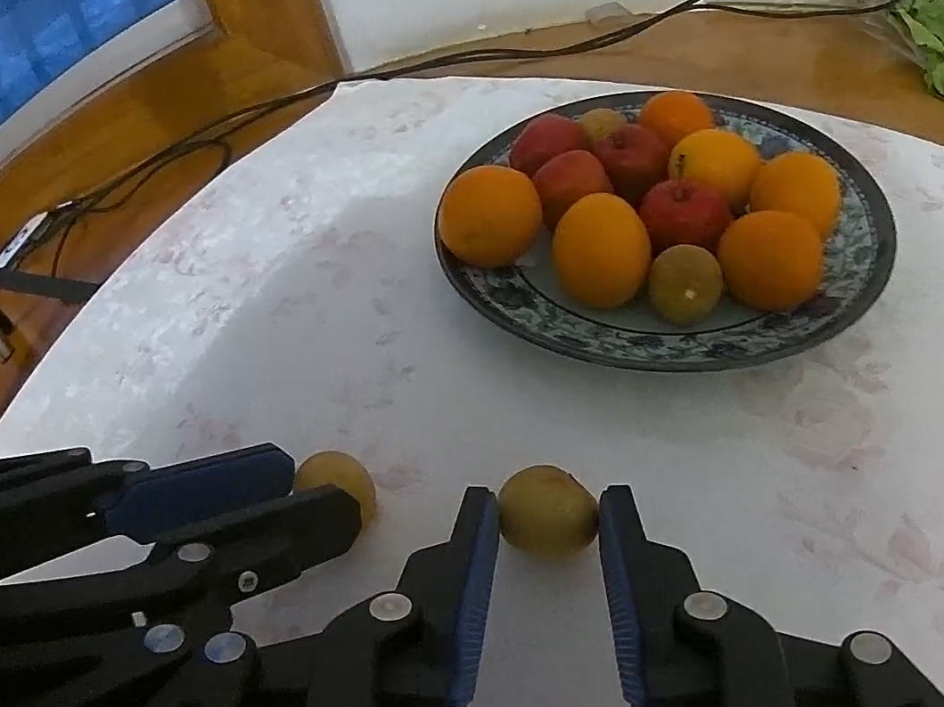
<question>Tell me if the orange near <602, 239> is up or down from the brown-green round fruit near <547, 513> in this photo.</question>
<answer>Up</answer>
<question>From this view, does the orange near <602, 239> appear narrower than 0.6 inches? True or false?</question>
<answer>False</answer>
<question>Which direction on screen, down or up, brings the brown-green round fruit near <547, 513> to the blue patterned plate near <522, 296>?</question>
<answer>Up</answer>
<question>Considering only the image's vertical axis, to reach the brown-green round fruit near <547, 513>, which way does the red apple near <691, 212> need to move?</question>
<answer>Down</answer>
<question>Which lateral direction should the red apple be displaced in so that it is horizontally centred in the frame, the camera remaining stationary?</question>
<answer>Left</answer>
